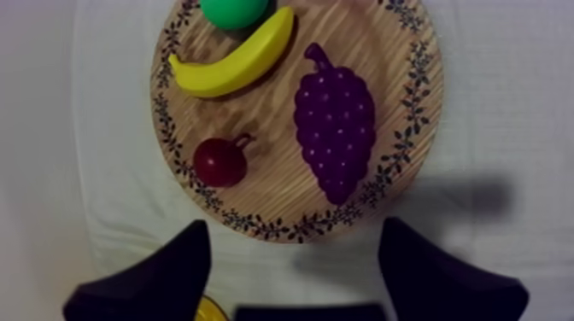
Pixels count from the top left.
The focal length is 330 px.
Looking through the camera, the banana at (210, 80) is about 31.5 centimetres away.
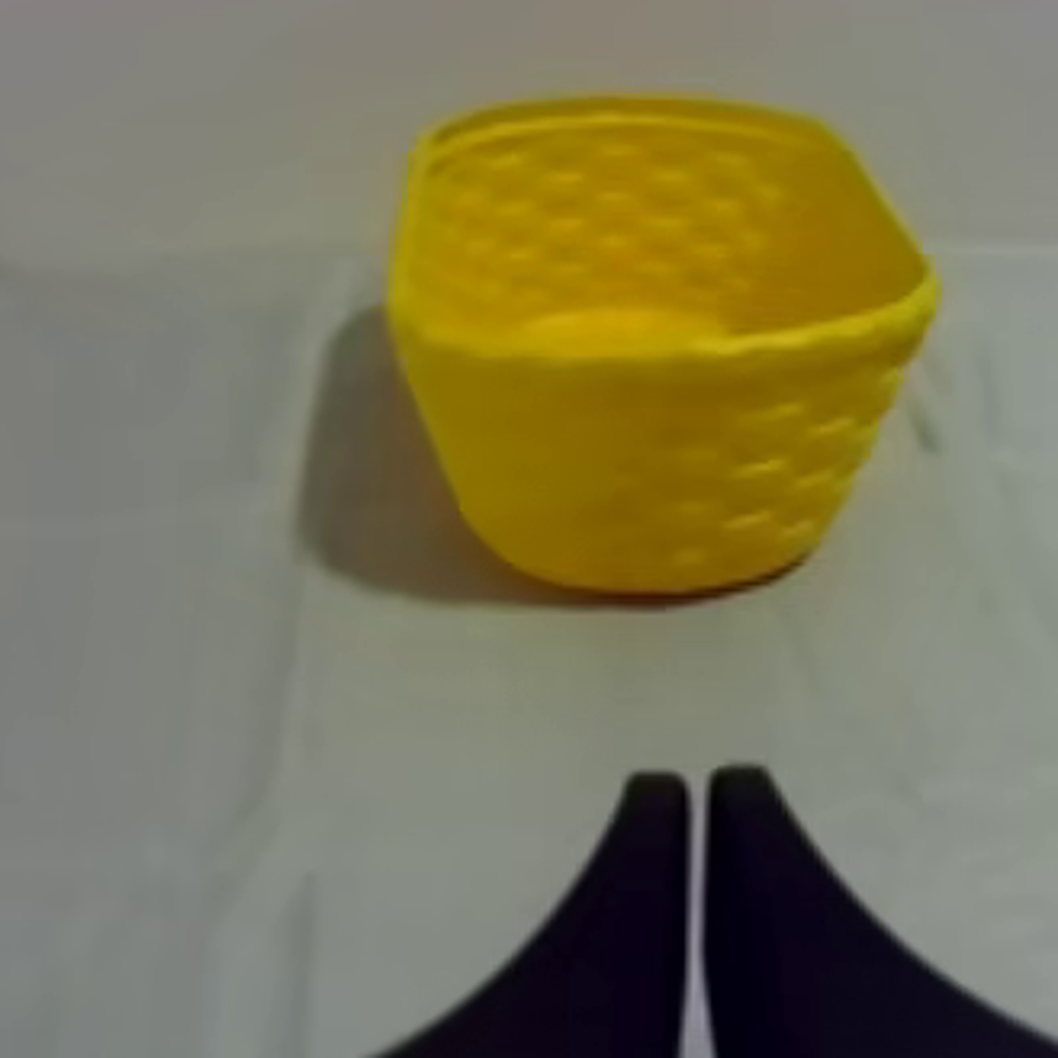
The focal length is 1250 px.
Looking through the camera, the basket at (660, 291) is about 60.8 centimetres away.
